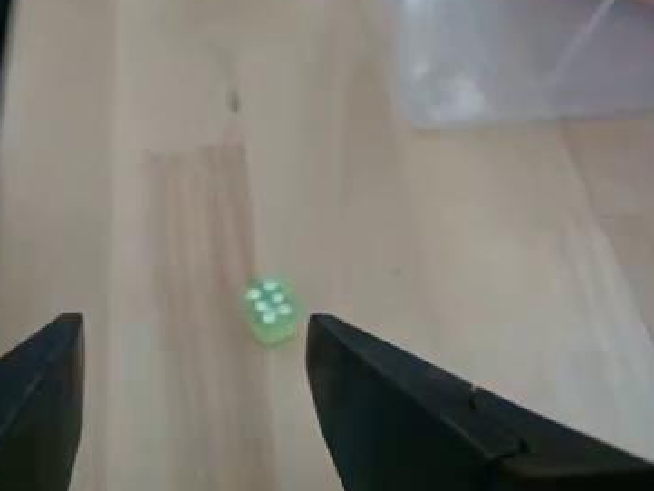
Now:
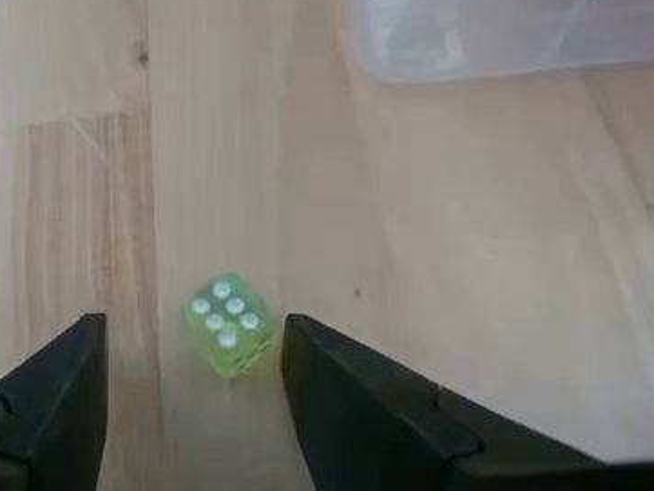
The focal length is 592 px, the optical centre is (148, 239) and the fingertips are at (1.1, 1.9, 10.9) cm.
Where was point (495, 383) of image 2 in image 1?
[481, 359]
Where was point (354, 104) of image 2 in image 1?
[396, 143]
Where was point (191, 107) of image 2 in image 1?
[276, 149]
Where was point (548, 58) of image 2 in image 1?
[538, 108]
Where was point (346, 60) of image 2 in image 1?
[390, 108]
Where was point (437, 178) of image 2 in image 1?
[455, 202]
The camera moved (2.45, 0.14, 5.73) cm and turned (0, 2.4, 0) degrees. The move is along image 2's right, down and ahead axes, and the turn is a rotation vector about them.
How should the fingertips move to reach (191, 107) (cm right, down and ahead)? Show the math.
Match in image 1: (276, 149)
Lens distortion: small
Corrected for the turn = (276, 149) rotated by (0, -2.4, 0) degrees = (250, 150)
Parallax in x = 250 - 191 = 59 px
Pixels from centre = 250 - 148 = 102 px
Depth = (focal length * move right - pixels from centre * move ahead) / parallax = (592 * 2.45 - 102 * 5.73) / 59 = (1450.4 - 584.46) / 59 = 865.94 / 59 = 14.7 cm
Right of the camera = (x - centre x) * depth / focal length = (191 - 148) * 14.7 / 592 = 1.1 cm
Down from the camera = (y - centre y) * depth / focal length = (107 - 239) * 14.7 / 592 = -3.3 cm
Offset = (right, down, depth) - fingertips = (1.1, -3.3, 14.7) - (1.1, 1.9, 10.9) = (0.0, -5.2, 3.8) cm
Would closing now pinch that exact spot? no
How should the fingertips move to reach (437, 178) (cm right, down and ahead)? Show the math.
Match in image 1: (455, 202)
Lens distortion: small
Corrected for the turn = (455, 202) rotated by (0, -2.4, 0) degrees = (424, 203)
Parallax in y = 203 - 178 = 25 px
Pixels from centre = 203 - 239 = -36 px
Depth = (focal length * move down - pixels from centre * move ahead) / parallax = (592 * 0.14 - (-36) * 5.73) / 25 = (82.88 - (-206.28)) / 25 = 289.16 / 25 = 11.6 cm
Right of the camera = (x - centre x) * depth / focal length = (437 - 148) * 11.6 / 592 = 5.7 cm
Down from the camera = (y - centre y) * depth / focal length = (178 - 239) * 11.6 / 592 = -1.2 cm
Offset = (right, down, depth) - fingertips = (5.7, -1.2, 11.6) - (1.1, 1.9, 10.9) = (4.6, -3.1, 0.7) cm
Would closing now pinch that exact spot? no
